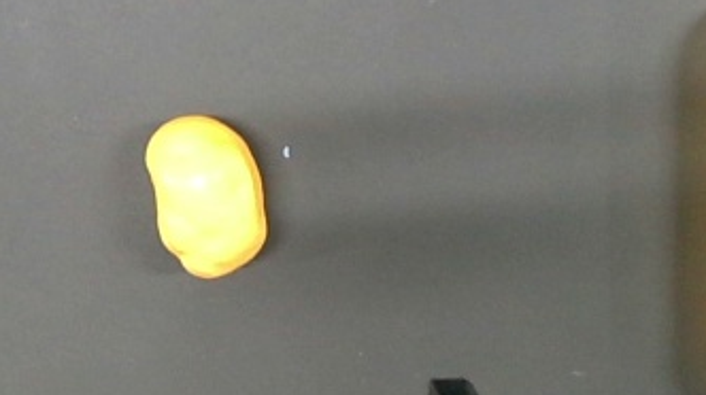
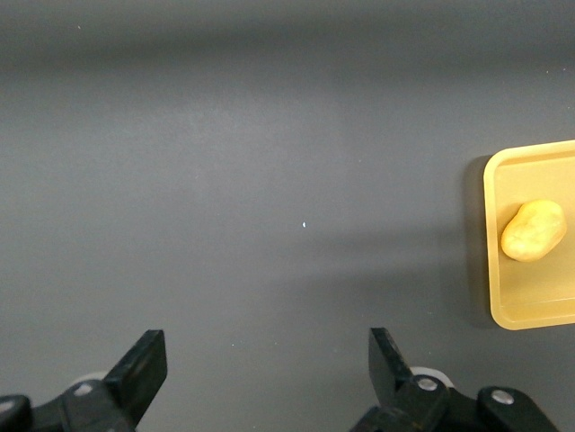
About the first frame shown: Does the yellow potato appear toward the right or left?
left

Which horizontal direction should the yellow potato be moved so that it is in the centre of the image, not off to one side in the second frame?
left

